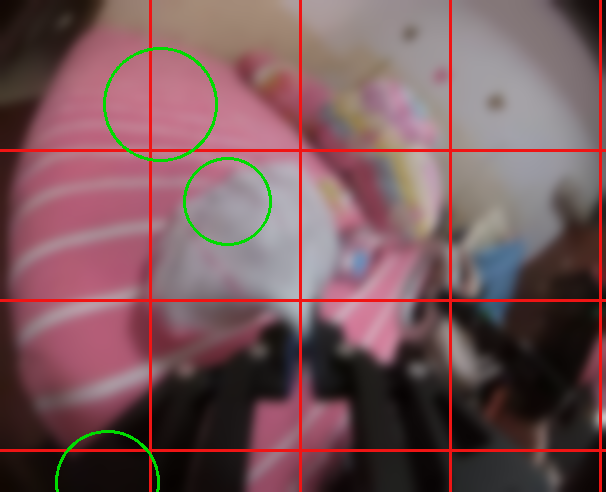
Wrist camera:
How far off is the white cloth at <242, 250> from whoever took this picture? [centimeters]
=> 10.3 cm
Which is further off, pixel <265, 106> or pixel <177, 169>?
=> Pixel <265, 106>
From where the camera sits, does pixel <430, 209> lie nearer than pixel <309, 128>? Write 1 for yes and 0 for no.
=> 1
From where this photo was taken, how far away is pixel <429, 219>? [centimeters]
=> 69.1 cm
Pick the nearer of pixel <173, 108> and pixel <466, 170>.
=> Pixel <173, 108>
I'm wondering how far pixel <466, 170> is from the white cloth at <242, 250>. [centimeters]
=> 200.5 cm
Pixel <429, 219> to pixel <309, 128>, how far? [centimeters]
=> 54.3 cm
